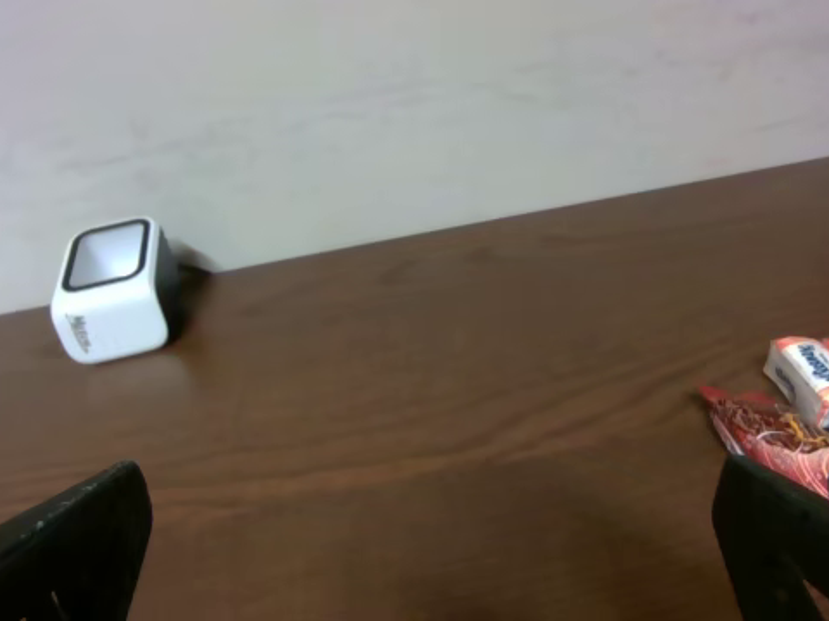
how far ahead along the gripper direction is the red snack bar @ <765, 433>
16.3 centimeters.

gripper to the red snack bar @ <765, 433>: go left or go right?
That's right.

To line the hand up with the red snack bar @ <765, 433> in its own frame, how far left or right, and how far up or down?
Move the gripper 17.4 centimeters to the right and 10.7 centimeters down.

